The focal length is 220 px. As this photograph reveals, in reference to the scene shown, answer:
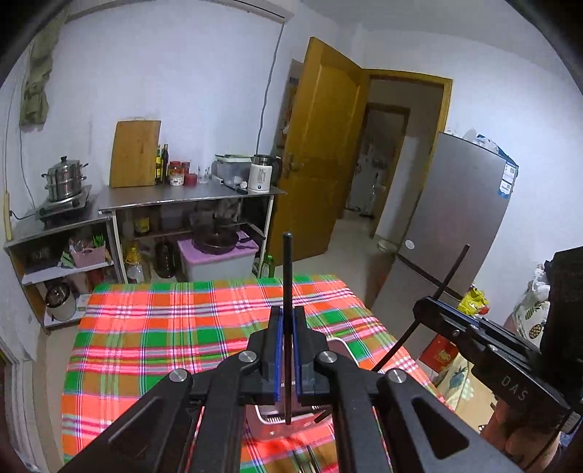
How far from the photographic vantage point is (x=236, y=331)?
0.448 meters

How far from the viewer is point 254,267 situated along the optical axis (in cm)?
171.9

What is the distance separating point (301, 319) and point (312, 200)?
6.083 feet

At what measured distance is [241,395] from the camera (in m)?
0.065

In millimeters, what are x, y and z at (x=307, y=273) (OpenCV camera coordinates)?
(164, 166, 2004)

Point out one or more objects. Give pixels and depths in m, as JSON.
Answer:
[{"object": "black chopstick", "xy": [287, 276], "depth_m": 0.111}]

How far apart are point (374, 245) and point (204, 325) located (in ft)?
9.252

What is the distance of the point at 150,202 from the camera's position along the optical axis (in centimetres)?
96.9

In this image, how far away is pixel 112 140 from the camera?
3.115 ft

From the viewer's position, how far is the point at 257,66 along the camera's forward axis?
4.120 feet

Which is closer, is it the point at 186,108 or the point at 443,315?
the point at 443,315

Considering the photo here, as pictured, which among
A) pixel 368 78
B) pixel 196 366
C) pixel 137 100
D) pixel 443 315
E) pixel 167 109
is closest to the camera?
pixel 443 315

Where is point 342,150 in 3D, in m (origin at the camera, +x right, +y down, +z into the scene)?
(0.482, -0.941, 1.820)

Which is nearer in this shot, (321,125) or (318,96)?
(318,96)

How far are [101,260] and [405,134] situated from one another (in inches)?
133.66

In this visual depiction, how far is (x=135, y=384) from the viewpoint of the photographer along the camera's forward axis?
27.4 centimetres

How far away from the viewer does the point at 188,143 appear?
4.317 feet

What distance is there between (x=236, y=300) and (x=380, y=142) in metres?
3.665
